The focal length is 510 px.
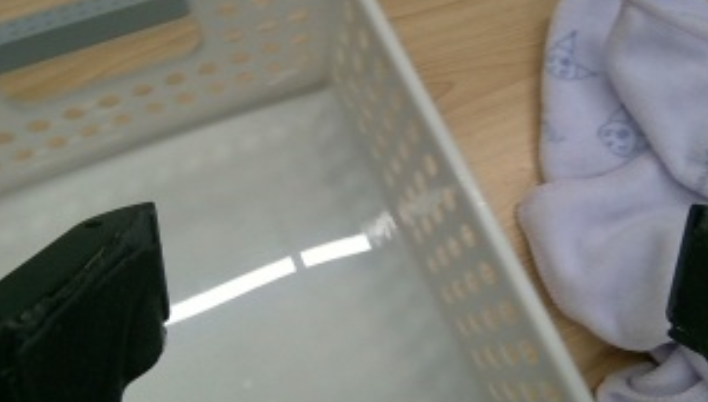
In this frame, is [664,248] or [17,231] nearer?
[664,248]

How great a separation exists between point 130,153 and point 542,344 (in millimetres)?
207

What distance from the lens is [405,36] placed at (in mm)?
292

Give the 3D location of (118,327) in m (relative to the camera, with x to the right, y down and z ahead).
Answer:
(-0.034, 0.018, 0.073)

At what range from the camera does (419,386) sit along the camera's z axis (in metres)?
0.23

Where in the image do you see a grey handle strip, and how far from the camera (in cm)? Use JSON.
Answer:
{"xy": [74, 19], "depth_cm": 18.5}

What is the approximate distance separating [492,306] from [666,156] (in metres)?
0.13

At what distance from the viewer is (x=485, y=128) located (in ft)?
0.91

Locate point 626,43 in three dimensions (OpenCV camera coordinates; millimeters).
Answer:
(137, -79, 254)

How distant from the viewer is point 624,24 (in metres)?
0.25

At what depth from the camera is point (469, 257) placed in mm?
192

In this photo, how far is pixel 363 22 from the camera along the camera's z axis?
202 millimetres

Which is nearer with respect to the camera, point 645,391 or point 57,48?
point 57,48

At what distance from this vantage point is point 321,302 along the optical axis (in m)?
0.24

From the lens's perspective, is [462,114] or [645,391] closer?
[645,391]

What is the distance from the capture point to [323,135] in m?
0.27

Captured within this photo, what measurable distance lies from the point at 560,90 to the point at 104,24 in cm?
21.9

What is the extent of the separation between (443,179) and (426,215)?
0.03 metres
